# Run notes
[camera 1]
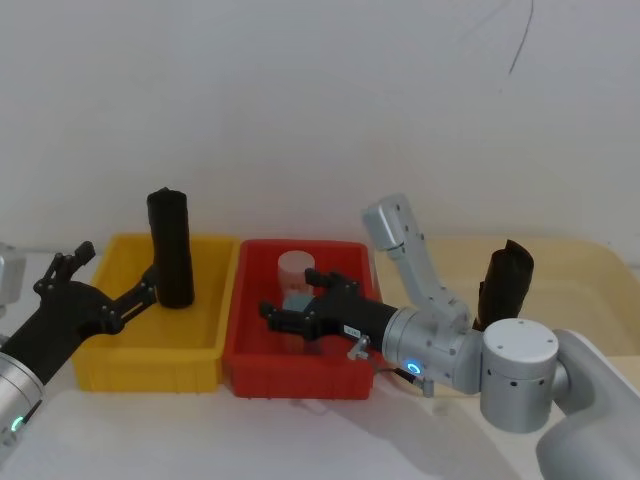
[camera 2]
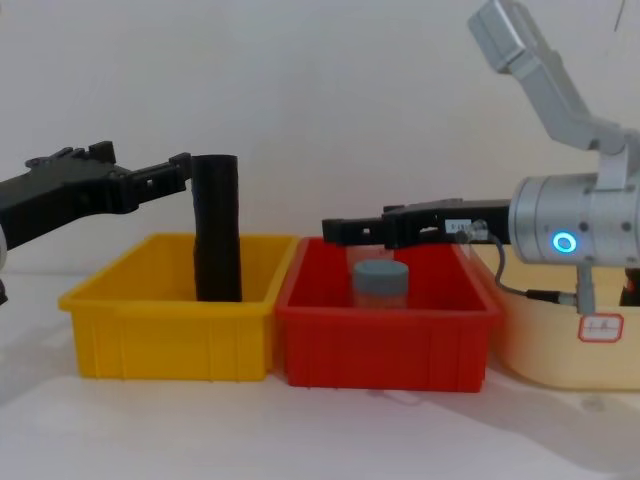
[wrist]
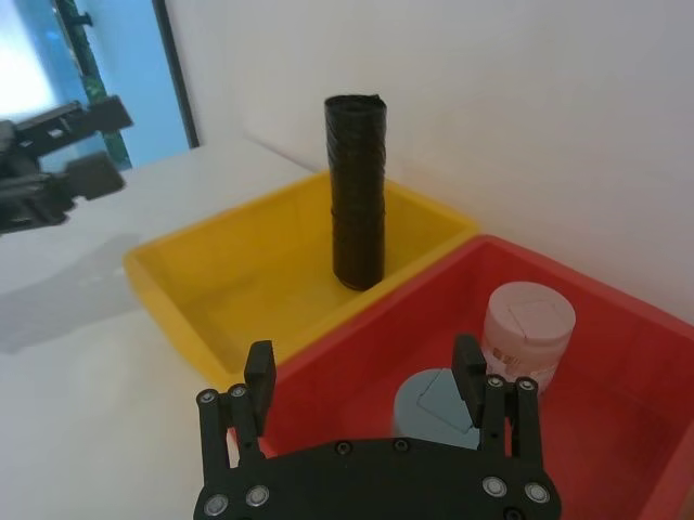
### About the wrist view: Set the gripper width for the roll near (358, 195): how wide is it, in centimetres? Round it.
Approx. 4cm.

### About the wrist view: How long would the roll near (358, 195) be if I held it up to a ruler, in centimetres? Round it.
Approx. 16cm.

